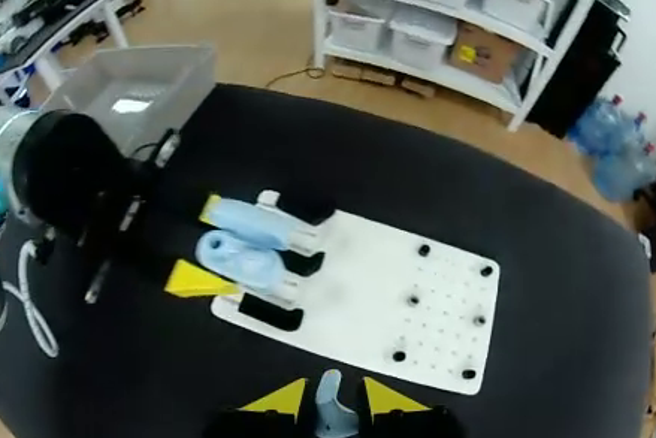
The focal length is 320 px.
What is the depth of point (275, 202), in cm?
32.9
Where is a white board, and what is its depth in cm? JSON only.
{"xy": [366, 323], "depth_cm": 31.7}
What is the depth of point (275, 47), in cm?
162.4
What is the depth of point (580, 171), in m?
1.443
